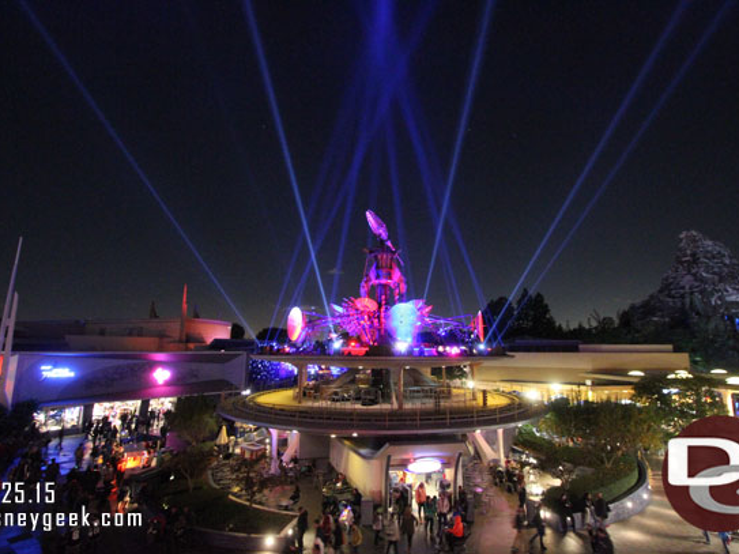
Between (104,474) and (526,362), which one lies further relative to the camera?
(526,362)

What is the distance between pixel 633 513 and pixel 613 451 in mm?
3828

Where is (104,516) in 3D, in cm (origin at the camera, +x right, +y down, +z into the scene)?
(-1236, 1122, 1812)

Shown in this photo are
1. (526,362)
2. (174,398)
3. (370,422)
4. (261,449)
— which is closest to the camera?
(370,422)

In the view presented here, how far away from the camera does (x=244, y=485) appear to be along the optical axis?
78.3 ft

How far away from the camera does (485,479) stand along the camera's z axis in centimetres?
2564

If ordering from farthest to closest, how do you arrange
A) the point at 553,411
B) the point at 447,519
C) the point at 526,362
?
the point at 526,362
the point at 553,411
the point at 447,519

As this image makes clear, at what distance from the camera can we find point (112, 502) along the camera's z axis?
20.8 metres

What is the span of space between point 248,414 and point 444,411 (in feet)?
40.4

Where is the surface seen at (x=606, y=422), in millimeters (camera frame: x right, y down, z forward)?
(14284, 8831, 22668)

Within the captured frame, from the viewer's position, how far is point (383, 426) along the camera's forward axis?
21169 millimetres

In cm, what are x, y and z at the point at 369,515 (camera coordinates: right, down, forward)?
(2, 1209, 1930)

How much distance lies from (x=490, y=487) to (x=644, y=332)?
225 feet

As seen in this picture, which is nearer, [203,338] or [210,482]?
[210,482]

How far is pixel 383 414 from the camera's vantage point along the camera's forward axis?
21.9 metres

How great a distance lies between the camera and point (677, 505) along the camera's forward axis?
11896 millimetres

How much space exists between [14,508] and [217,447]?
13643 millimetres

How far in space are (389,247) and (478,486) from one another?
18349mm

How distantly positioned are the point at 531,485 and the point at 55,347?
55.0 m

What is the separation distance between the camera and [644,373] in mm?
46592

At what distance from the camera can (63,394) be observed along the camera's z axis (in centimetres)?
3700

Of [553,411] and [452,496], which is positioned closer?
[452,496]

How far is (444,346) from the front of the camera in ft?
92.6
